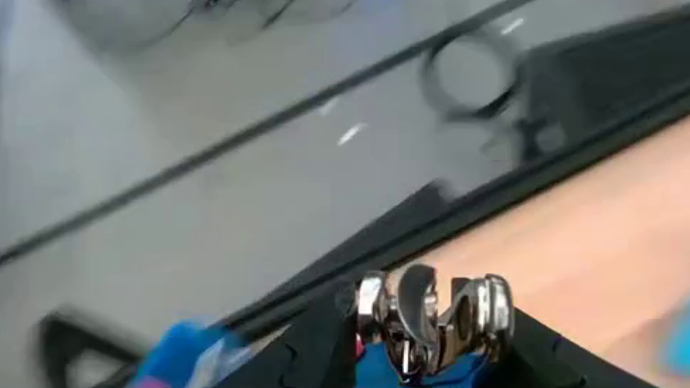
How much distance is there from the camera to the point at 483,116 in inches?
58.56

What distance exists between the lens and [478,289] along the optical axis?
0.265ft

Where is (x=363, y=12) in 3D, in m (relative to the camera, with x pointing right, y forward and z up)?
(0.079, 1.967, 0.766)

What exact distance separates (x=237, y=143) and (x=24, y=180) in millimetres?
963

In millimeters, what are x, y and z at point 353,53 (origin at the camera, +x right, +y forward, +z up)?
(34, 1830, 553)

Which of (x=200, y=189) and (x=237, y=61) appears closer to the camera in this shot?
(x=200, y=189)

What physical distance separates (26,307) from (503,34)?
1912 mm

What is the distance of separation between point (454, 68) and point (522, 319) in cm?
166.6

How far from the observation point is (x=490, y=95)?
153.0 centimetres

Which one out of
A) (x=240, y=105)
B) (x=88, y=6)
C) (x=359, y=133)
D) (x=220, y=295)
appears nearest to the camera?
(x=220, y=295)

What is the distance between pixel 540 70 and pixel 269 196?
1.003m

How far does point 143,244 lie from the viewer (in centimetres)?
155.8

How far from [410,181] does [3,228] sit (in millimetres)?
1576

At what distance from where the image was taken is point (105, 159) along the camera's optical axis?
6.117 feet

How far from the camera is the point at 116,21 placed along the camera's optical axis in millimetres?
2447

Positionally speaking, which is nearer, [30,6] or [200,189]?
[200,189]

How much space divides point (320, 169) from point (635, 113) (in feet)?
4.077

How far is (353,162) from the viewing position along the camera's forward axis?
1.523 meters

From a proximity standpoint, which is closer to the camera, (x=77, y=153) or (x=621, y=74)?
(x=621, y=74)

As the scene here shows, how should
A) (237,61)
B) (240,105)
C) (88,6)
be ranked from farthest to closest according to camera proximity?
(88,6)
(237,61)
(240,105)

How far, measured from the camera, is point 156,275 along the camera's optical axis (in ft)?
4.820

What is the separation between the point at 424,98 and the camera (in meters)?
1.599

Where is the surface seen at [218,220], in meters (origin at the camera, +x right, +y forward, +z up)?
(-0.418, 1.534, -0.088)
